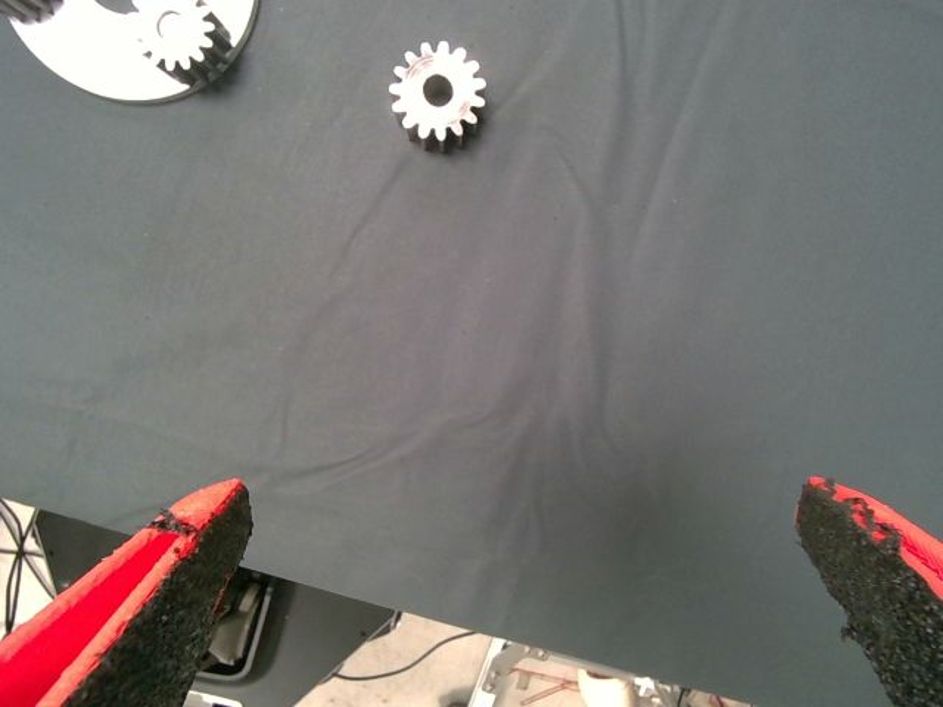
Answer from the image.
The breadth of the steel gear near x=436, y=89 is about 4.2cm.
